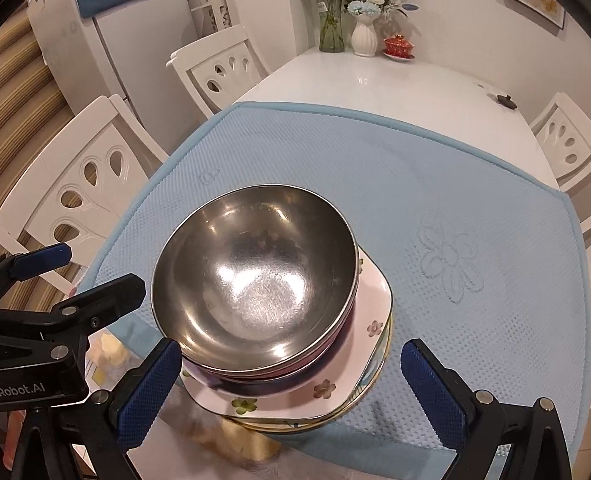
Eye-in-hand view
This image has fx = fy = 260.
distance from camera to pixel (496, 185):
10.8 inches
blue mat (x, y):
(454, 220)
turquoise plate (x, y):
Not visible
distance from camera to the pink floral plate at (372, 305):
6.5 inches
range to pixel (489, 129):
14.7 inches
